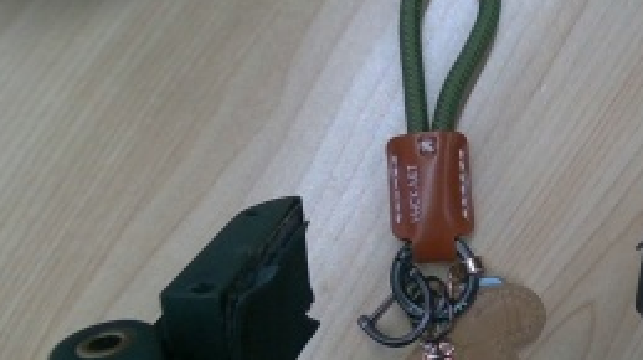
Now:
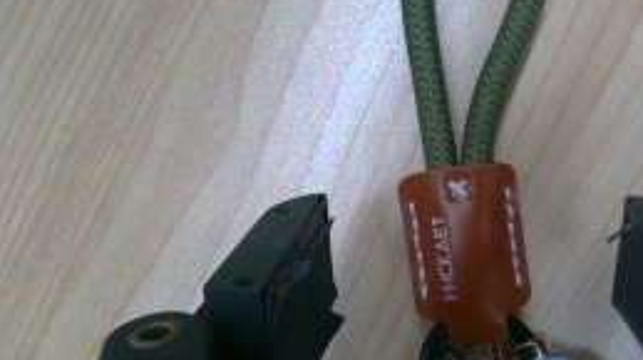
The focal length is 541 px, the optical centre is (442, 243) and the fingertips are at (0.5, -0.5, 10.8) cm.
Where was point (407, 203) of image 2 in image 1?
[391, 157]
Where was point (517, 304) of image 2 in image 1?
[463, 231]
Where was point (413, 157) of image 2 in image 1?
[398, 131]
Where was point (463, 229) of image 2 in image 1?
[428, 175]
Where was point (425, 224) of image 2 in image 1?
[402, 171]
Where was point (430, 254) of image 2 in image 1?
[404, 191]
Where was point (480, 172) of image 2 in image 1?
[443, 136]
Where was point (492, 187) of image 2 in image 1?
[451, 148]
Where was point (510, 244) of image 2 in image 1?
[460, 189]
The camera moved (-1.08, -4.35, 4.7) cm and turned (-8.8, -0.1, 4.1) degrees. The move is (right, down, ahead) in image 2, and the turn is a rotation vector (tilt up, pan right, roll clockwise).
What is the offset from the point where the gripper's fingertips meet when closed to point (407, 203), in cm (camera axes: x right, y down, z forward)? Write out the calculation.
In image 1: (391, 157)
Lens distortion: small
With the camera's turn undone = (391, 157) rotated by (8.8, 0.1, -4.1) degrees = (381, 73)
Disparity in y = 73 - 203 = -130 px
Pixels from centre = 73 - 243 = -170 px
Depth = (focal length * move down - pixels from centre * move ahead) / disparity = (541 * (-4.35) - (-170) * 4.7) / (-130) = (-2353.35 - (-799)) / (-130) = -1554.35 / (-130) = 12.0 cm
Right of the camera = (x - centre x) * depth / focal length = (407 - 442) * 12.0 / 541 = -0.8 cm
Down from the camera = (y - centre y) * depth / focal length = (203 - 243) * 12.0 / 541 = -0.9 cm
Offset = (right, down, depth) - fingertips = (-0.8, -0.9, 12.0) - (0.5, -0.5, 10.8) = (-1.3, -0.4, 1.2) cm
Between the fingers? maybe
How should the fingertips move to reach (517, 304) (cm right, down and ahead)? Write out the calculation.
In image 1: (463, 231)
Lens distortion: small
With the camera's turn undone = (463, 231) rotated by (8.8, 0.1, -4.1) degrees = (460, 145)
Disparity in y = 145 - 304 = -159 px
Pixels from centre = 145 - 243 = -98 px
Depth = (focal length * move down - pixels from centre * move ahead) / disparity = (541 * (-4.35) - (-98) * 4.7) / (-159) = (-2353.35 - (-460.6)) / (-159) = -1892.75 / (-159) = 11.9 cm
Right of the camera = (x - centre x) * depth / focal length = (517 - 442) * 11.9 / 541 = 1.6 cm
Down from the camera = (y - centre y) * depth / focal length = (304 - 243) * 11.9 / 541 = 1.3 cm
Offset = (right, down, depth) - fingertips = (1.6, 1.3, 11.9) - (0.5, -0.5, 10.8) = (1.1, 1.8, 1.1) cm
Between the fingers? no
